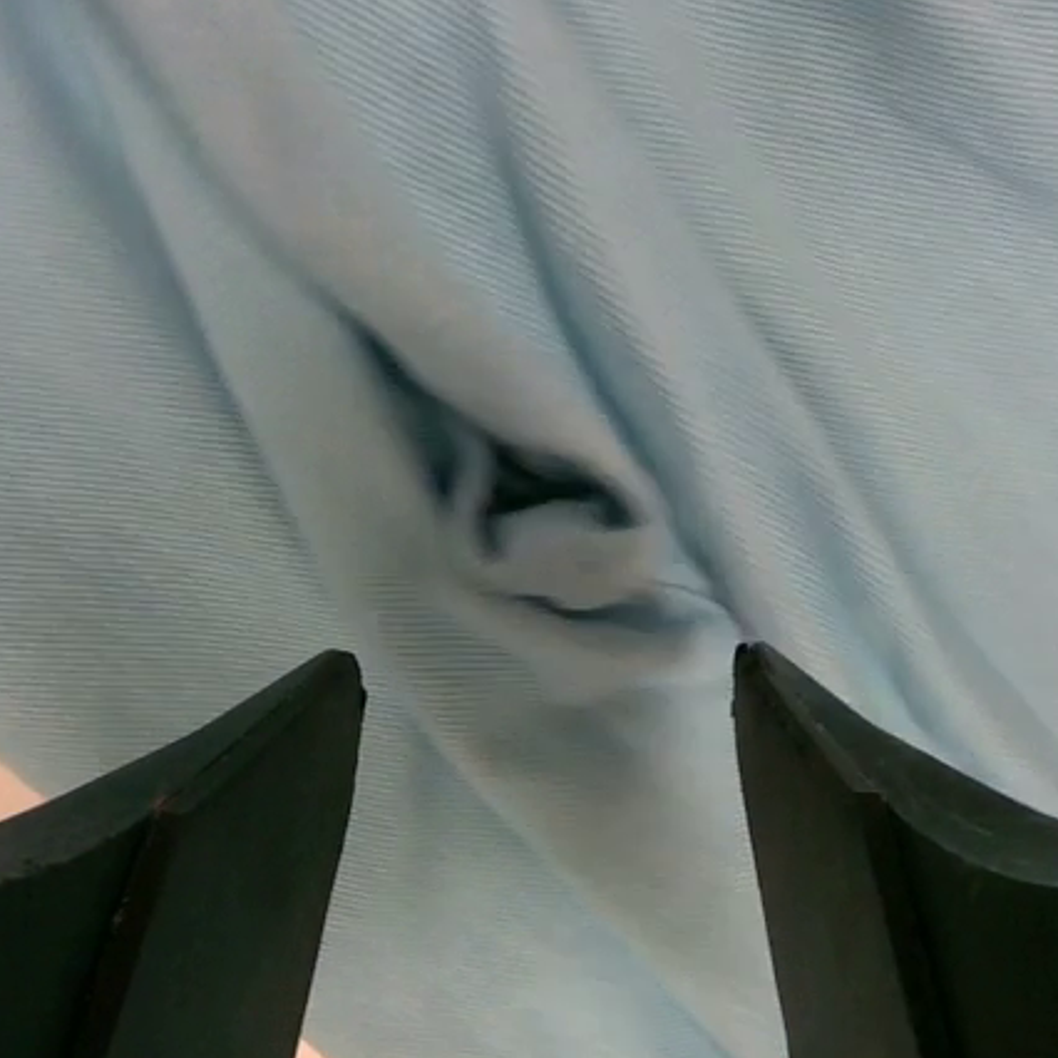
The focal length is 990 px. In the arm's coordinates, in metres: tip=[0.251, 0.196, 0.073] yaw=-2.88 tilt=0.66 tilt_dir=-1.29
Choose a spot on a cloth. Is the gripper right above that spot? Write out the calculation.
Cloth: at (535, 321)
Going straight down, the gripper lands at: (555, 603)
Gap right in the picture ~ -0.003 m
Gap up in the picture ~ 0.051 m
Picture right, in the arm's axes = (cos(yaw), sin(yaw)) = (cos(-2.88), sin(-2.88)) = (-0.966, -0.259)
Picture up, in the arm's axes = (-sin(yaw), cos(yaw)) = (0.259, -0.966)
Move = gap right * picture right + gap up * picture up = -0.003 * (-0.966, -0.259) + 0.051 * (0.259, -0.966) = (0.016, -0.048) m
Target = tip + move = (0.251, 0.196) + (0.016, -0.048) = (0.267, 0.148) m
Length of the move = sqrt(0.016**2 + (-0.048)**2) = 0.051 m
Lined up (within 0.02 m)? 0.051 >= 0.02, so no
